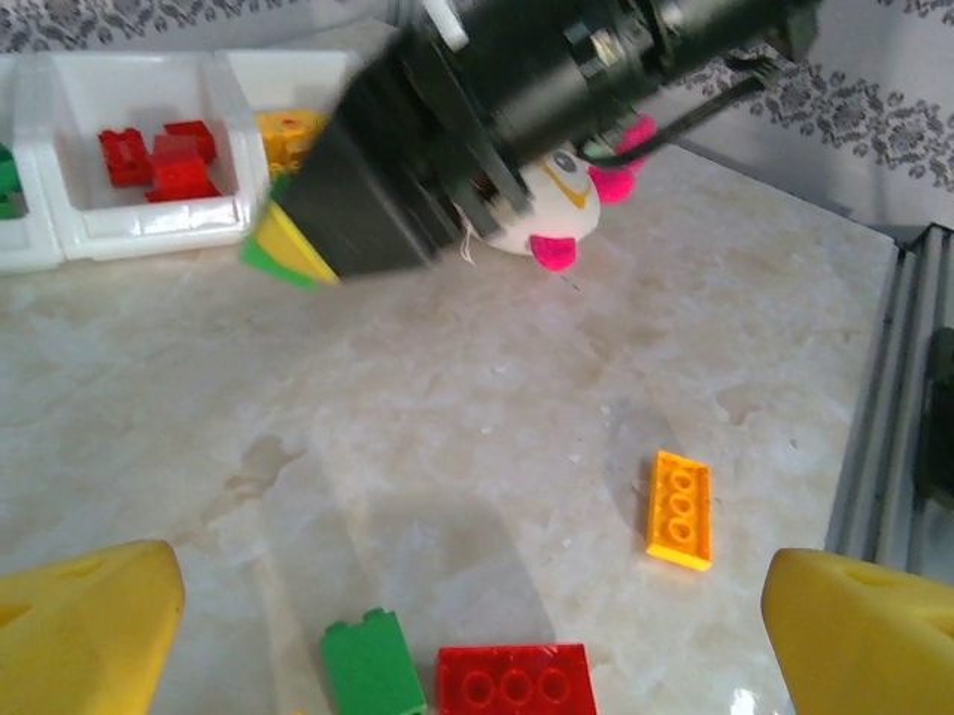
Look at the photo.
Estimate depth: the orange brick at (680, 495). In centimetres, please. A rough figure will do. Leave out the unit. Answer: 33
To point directly at the translucent white tray at (45, 140), which way does the arm need to shift in the wrist camera view, upward or downward? Answer: up
Is it a move to the right to line the TCP up with the translucent white tray at (45, 140)? (yes/no) Answer: no
In the left-right direction, how far is the orange brick at (680, 495) from the fingers, in centimetres? A rough figure will do. Answer: right by 12
From the fingertips, how far forward (along the gripper axis) is the translucent white tray at (45, 140), in centimetres? A rough figure will do. Leave out the unit. Answer: 30
My fingers vs the white plush toy: how far apart, left to right, in centimetres? A rough figure will do. Answer: right by 7
Forward gap along the gripper's pointing direction between gripper tips and the white plush toy, in centimetres? A rough figure will do. Leave out the unit. Answer: 37
